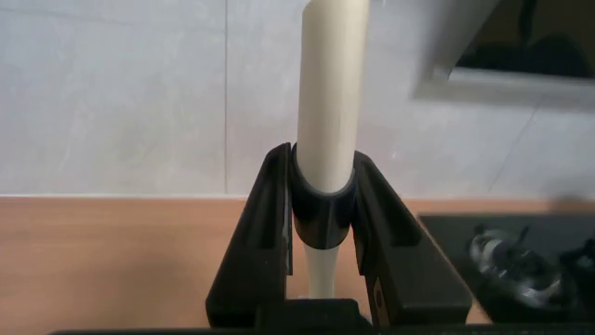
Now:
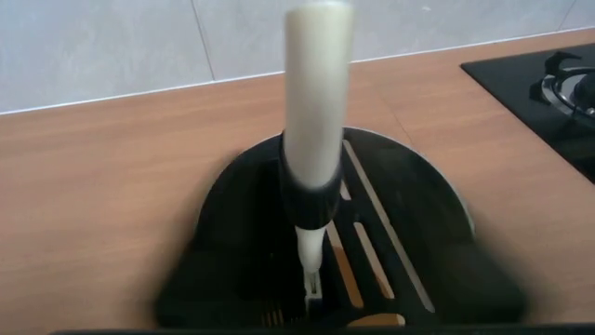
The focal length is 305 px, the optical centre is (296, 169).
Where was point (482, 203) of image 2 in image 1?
out of view
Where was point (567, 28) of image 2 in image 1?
[494, 194]
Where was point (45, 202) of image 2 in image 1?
[74, 290]
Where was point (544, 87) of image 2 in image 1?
[473, 245]
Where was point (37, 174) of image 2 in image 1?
[69, 261]
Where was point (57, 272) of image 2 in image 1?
out of view
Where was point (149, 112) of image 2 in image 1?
[169, 215]
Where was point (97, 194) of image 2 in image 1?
[120, 288]
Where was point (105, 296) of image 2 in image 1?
out of view
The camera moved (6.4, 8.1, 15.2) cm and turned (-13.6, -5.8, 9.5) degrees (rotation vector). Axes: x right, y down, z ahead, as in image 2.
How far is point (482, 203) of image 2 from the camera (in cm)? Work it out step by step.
In image 1: out of view, so can't triangulate
Depth by eye ≈ 40.2 cm
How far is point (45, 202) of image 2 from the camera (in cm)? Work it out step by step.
In image 1: (74, 290)
Lens distortion: small
Without the rotation = (74, 290) rotated by (13.6, 5.8, -9.5) degrees = (145, 235)
Parallax in x = 145 − 45 = 100 px
Pixels from centre = 145 − 296 = -151 px
Depth = (focal length × move right − pixels from centre × move ahead) / parallax = (305 × 6.4 − (-151) × 15.2) / 100 = (1952 − (-2295.2)) / 100 = 4247.2 / 100 = 42.5 cm
